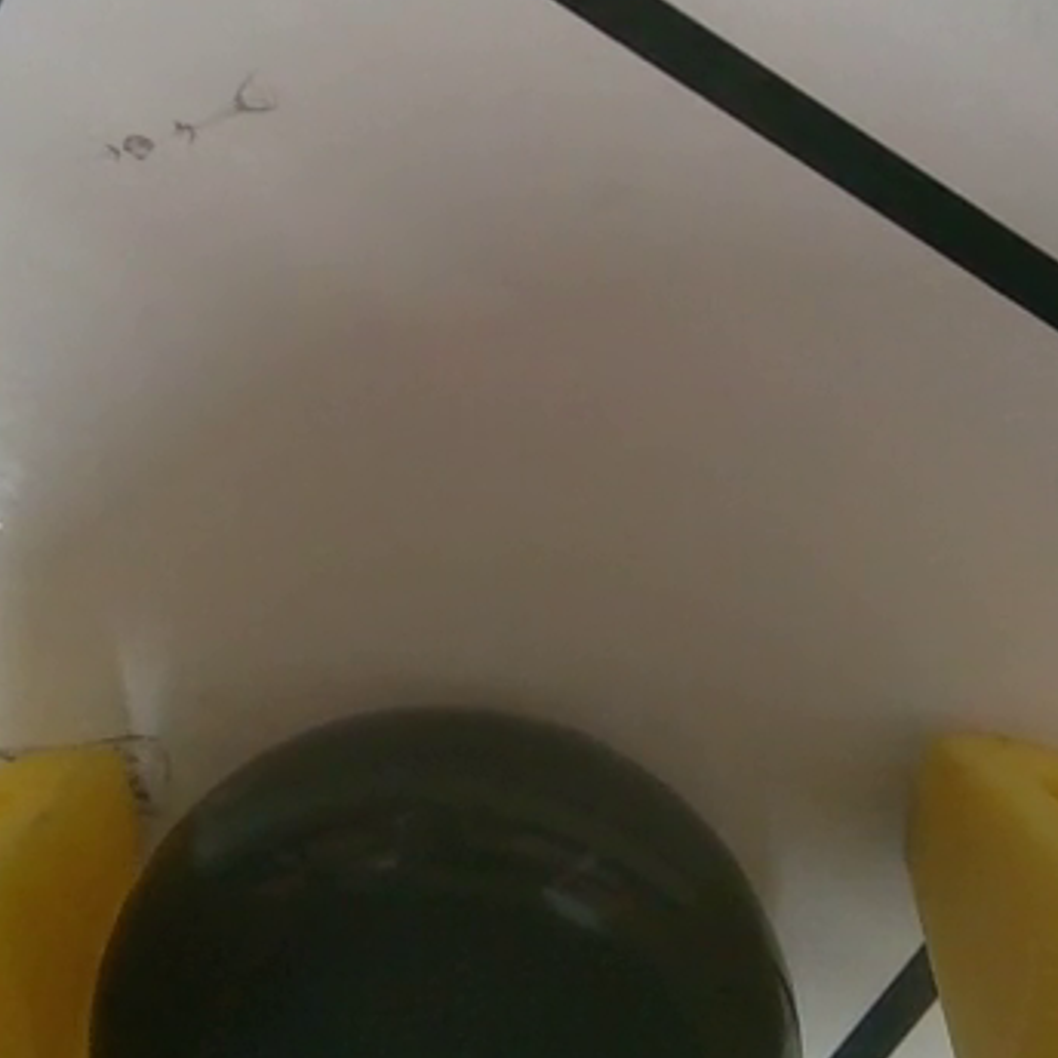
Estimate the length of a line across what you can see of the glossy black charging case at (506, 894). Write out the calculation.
True size ≈ 4.1 cm
Endpoints: (133, 894), (751, 894)
Size in pixels = 751 - 133 = 618 px
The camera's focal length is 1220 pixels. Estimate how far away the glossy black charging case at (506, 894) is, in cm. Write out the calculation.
Distance = focal length · true size / size in pixels = 1220 · 4.1 / 618 = 8.1 cm
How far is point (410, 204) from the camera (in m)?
0.085
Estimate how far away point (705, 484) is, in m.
0.088
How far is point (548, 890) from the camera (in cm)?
7.5
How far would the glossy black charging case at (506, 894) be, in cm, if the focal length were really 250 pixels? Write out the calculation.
Distance = focal length · true size / size in pixels = 250 · 4.1 / 618 = 1.7 cm
